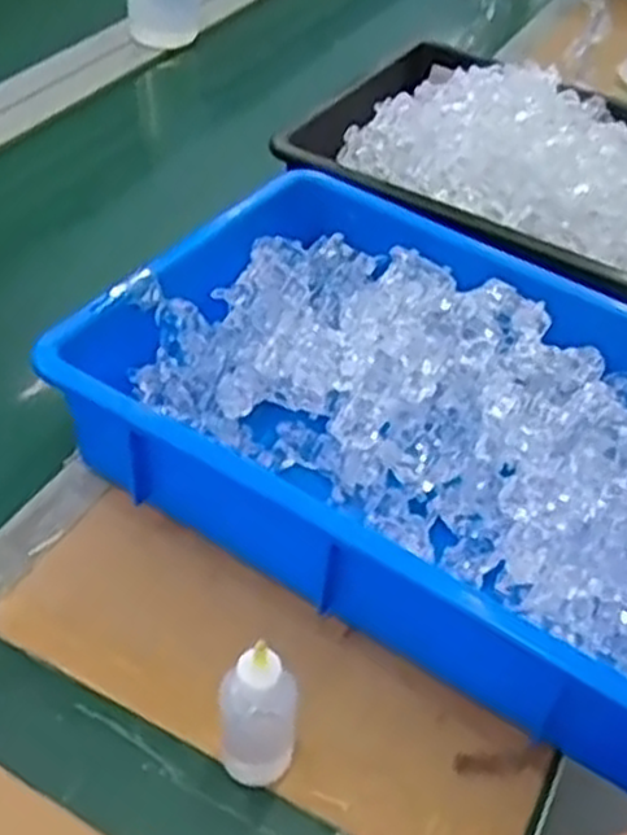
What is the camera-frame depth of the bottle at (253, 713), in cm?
44.2
